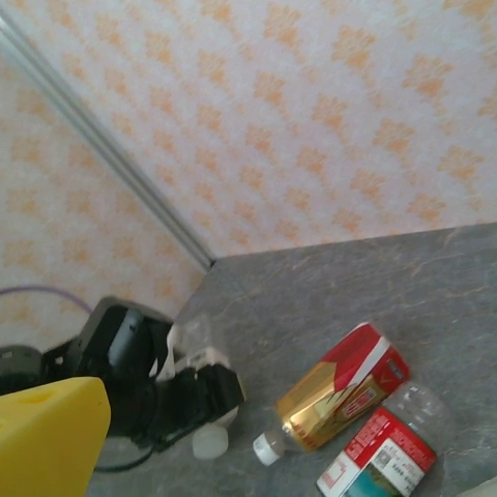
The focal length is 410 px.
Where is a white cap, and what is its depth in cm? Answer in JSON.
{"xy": [210, 439], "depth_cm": 47.9}
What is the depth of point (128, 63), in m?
0.655
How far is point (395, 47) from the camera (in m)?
0.458
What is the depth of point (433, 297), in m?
0.513
